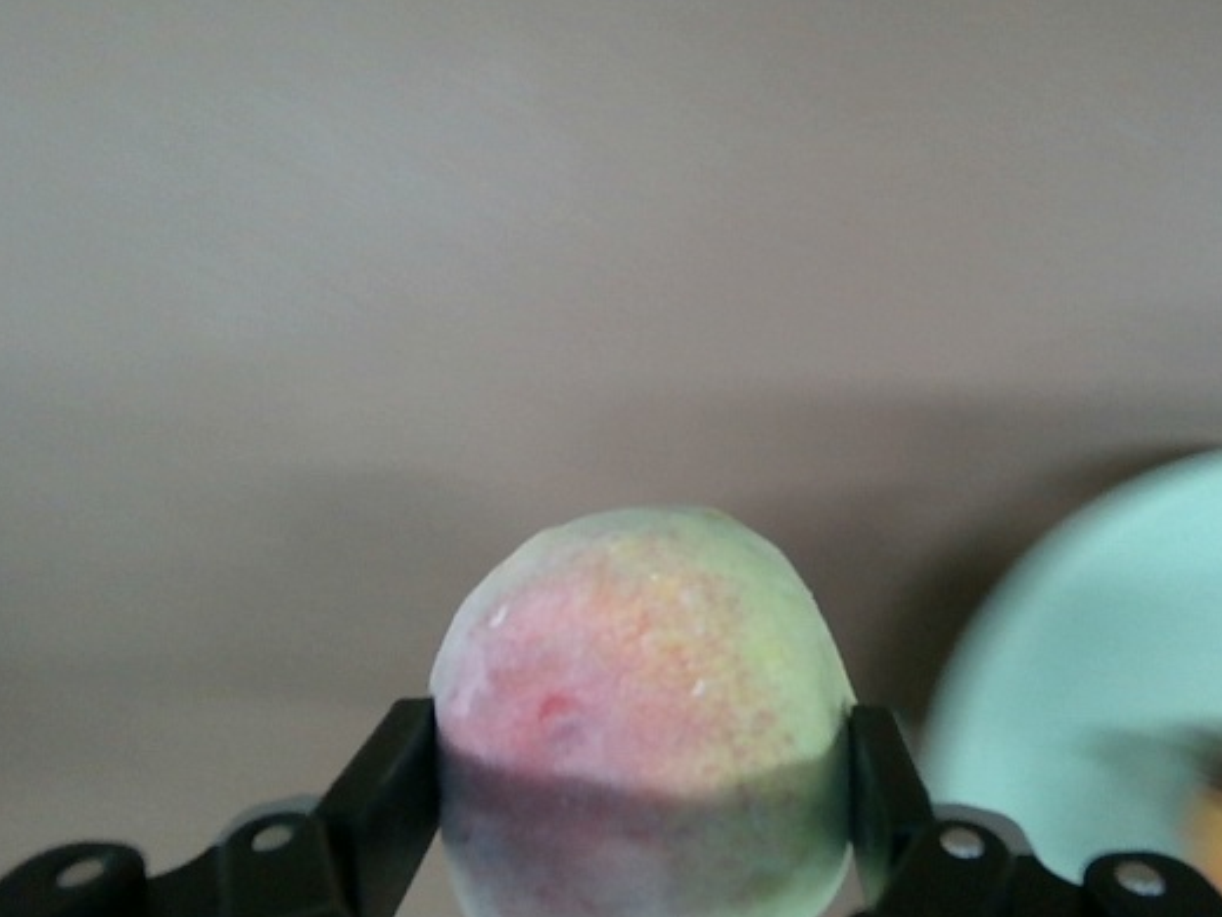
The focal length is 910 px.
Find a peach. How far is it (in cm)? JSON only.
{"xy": [640, 683], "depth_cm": 12.7}
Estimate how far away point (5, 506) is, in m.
0.303
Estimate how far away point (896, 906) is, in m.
0.097
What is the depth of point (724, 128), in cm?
28.6
